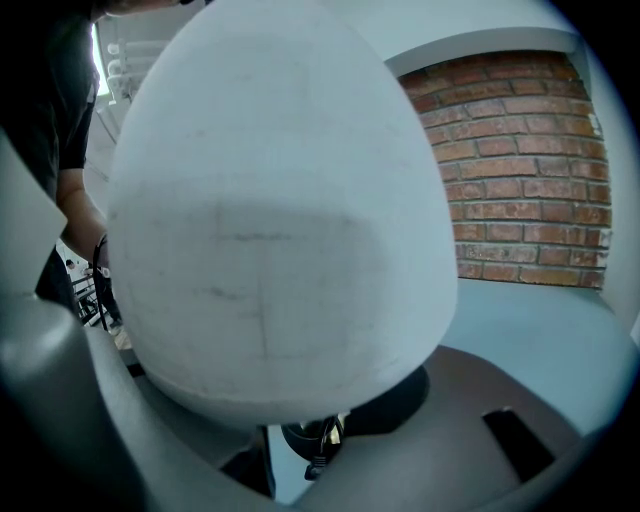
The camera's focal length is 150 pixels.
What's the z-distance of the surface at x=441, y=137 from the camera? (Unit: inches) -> 12.2 inches
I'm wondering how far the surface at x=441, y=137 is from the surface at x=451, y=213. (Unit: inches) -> 9.2 inches
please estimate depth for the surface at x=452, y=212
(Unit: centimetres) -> 35.6 centimetres
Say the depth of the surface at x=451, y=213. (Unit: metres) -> 0.359 metres
